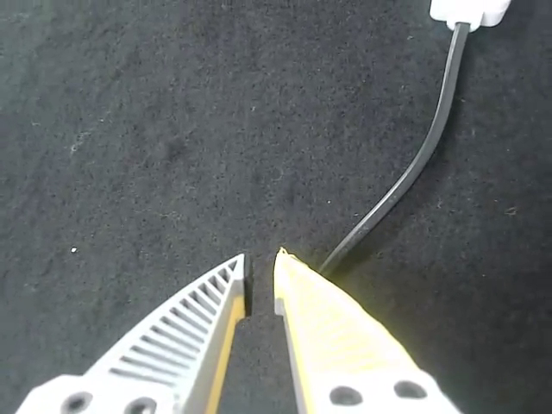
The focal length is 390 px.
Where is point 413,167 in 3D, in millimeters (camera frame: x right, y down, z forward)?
(57, -13, 153)

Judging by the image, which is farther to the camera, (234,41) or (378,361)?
(234,41)

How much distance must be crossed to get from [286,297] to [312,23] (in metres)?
0.13

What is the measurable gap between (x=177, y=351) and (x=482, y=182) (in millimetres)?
124

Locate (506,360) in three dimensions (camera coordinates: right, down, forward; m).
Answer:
(0.081, 0.053, 0.132)

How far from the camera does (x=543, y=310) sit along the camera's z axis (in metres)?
0.13

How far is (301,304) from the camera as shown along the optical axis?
0.10m

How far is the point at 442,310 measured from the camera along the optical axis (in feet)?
0.46

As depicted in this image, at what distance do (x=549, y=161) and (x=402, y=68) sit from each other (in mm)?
66

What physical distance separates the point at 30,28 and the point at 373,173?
0.21 m

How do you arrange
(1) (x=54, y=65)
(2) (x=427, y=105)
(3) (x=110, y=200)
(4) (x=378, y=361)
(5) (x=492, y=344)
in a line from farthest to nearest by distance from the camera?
(1) (x=54, y=65) → (3) (x=110, y=200) → (2) (x=427, y=105) → (5) (x=492, y=344) → (4) (x=378, y=361)

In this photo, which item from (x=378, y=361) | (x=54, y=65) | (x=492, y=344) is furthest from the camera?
(x=54, y=65)

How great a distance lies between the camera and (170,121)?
0.19 metres

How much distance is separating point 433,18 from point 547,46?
0.04 m

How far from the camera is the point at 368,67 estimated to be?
17.0 centimetres

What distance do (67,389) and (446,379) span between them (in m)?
0.12

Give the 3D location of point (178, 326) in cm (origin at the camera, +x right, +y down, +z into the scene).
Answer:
(-2.1, 3.0, 9.4)

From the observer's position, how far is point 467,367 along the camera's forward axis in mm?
134

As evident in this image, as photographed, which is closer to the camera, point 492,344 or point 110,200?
point 492,344

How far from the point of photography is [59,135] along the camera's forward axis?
0.656 feet

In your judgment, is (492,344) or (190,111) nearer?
(492,344)

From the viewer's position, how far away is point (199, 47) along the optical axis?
19.3cm

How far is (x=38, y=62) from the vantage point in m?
0.22
